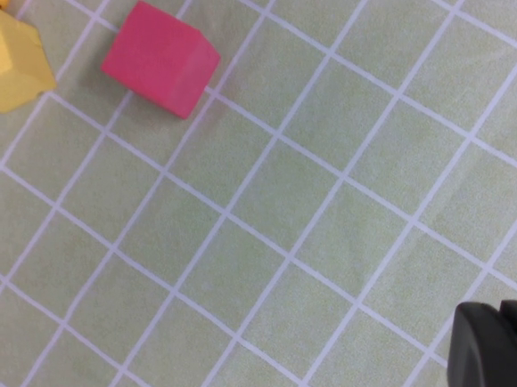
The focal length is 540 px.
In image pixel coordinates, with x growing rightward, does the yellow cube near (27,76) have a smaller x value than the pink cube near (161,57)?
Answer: yes
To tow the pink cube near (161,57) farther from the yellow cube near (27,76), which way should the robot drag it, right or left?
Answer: right
